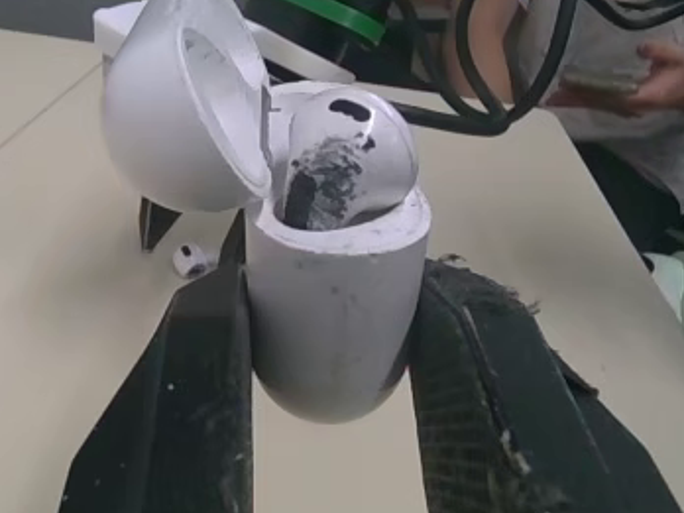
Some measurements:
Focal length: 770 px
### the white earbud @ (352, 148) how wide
1.3 cm

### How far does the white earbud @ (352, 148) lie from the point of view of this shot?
8.0 cm

